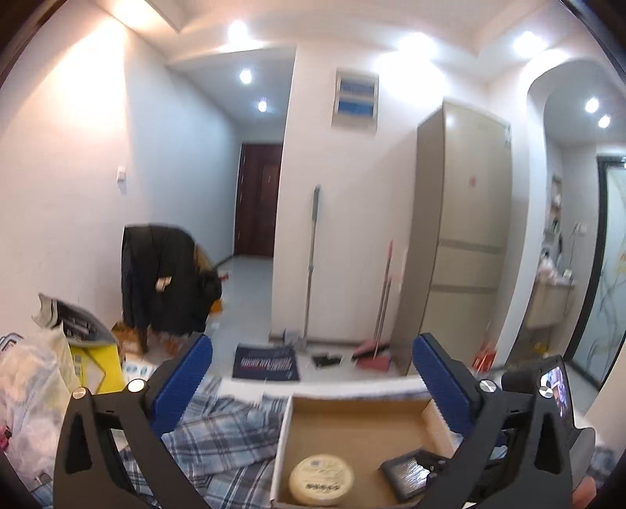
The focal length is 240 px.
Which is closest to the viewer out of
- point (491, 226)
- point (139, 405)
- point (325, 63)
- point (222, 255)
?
point (139, 405)

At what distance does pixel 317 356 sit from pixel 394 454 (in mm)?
1457

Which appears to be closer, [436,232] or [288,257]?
[436,232]

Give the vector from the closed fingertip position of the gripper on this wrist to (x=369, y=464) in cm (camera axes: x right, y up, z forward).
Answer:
(7.7, -23.8, 10.6)

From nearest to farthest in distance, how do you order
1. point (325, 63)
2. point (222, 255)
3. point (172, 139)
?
point (325, 63)
point (172, 139)
point (222, 255)

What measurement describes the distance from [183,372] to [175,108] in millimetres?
2717

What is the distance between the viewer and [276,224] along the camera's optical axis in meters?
1.626

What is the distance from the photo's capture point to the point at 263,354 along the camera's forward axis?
63.62 inches

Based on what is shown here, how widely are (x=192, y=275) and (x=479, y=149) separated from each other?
1788mm

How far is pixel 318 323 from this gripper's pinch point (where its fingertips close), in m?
1.678

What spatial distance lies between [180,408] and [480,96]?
2462 millimetres

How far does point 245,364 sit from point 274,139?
378.7cm

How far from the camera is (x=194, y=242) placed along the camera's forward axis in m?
1.298

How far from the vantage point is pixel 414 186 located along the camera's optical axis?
4.986ft

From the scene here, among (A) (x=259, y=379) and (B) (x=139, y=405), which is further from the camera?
(A) (x=259, y=379)

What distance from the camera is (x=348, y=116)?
1.442 m

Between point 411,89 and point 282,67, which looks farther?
point 282,67

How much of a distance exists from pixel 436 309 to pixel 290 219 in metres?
1.092

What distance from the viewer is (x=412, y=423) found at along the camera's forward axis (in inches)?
12.06

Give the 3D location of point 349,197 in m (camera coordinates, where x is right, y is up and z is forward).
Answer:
(0.245, 0.453, 1.569)

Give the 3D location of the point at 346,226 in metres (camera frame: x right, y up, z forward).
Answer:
(0.225, 0.259, 1.608)

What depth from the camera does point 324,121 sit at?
1.460 meters

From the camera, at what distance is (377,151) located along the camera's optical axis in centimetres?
149.0

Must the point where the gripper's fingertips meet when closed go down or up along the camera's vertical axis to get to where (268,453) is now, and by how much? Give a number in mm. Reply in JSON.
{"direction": "down", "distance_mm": 224}

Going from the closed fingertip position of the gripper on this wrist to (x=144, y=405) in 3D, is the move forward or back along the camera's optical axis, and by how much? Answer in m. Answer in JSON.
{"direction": "back", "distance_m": 0.075}

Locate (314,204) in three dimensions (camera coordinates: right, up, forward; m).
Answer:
(0.013, 0.401, 1.574)

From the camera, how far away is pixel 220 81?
197.5 cm
